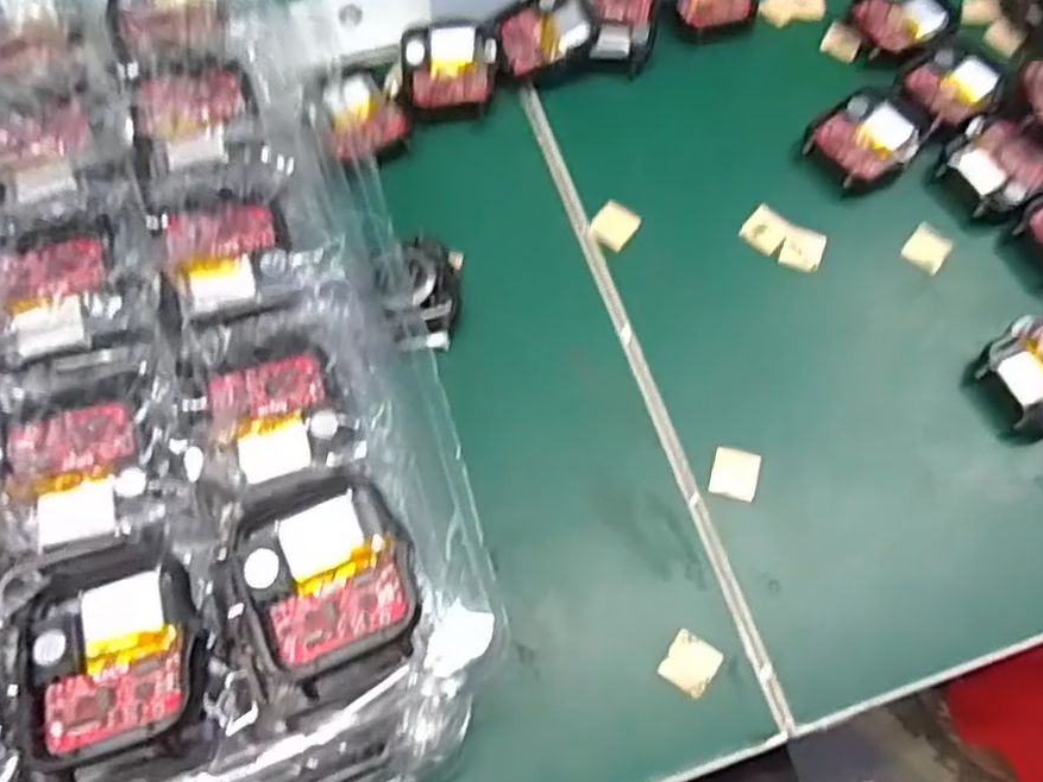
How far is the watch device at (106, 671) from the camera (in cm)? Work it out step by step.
Edge pixels: (106, 548), (106, 758)
Real size ≈ 4.8 cm
Size in pixels = 758 - 548 = 210 px
Focal length ≈ 810 px
Distance from the camera = focal length * real size / size in pixels = 810 * 4.8 / 210 = 18.5 cm
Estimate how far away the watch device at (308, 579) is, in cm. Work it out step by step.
Edge pixels: (225, 618), (408, 535)
Real size ≈ 4.8 cm
Size in pixels = sqrt((408 - 225)^2 + (618 - 535)^2) = 201 px
Distance from the camera = focal length * real size / size in pixels = 810 * 4.8 / 201 = 19.3 cm
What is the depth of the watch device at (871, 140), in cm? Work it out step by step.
Edge pixels: (916, 108), (842, 191)
Real size ≈ 4.5 cm
Size in pixels = sqrt((916 - 842)^2 + (191 - 108)^2) = 111 px
Distance from the camera = focal length * real size / size in pixels = 810 * 4.5 / 111 = 32.8 cm
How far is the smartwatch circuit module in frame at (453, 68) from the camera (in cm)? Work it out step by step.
Edge pixels: (399, 66), (495, 66)
Real size ≈ 4.0 cm
Size in pixels = 495 - 399 = 96 px
Distance from the camera = focal length * real size / size in pixels = 810 * 4.0 / 96 = 33.8 cm
